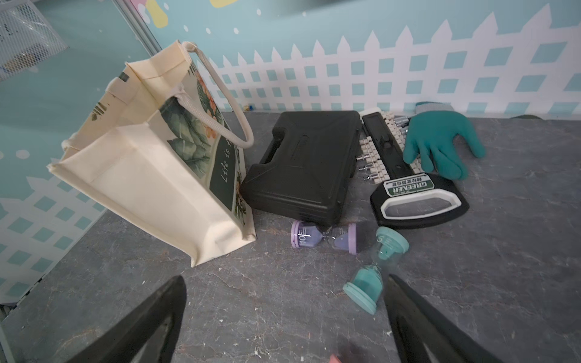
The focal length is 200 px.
The green glove @ [434, 127] — left of the gripper or not? Answer yes or no.
No.
Q: in the gripper frame, how should the end effector translate to align with the white handle @ [184, 100]? Answer in cm. Count right and up as positive.
[-12.2, +5.5]
Looking at the gripper, is the canvas bag @ [154, 156] off to its left or its right?
left
From the tips of the fingers, how far forward along the approach axis is the white handle @ [184, 100]? Answer in cm.
19.0
How far must you still advance to be level with the canvas bag @ [154, 156]? Answer in cm.
17.1
